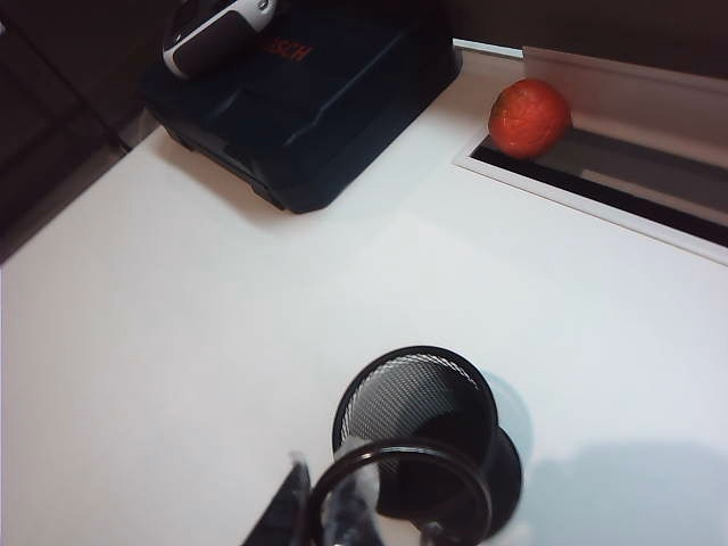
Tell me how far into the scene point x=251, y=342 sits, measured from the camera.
~19.3 inches
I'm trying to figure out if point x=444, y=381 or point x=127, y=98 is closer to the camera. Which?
point x=444, y=381
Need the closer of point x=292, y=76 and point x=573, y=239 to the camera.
point x=573, y=239
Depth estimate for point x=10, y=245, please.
~95.3 inches
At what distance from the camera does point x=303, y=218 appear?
~22.4 inches
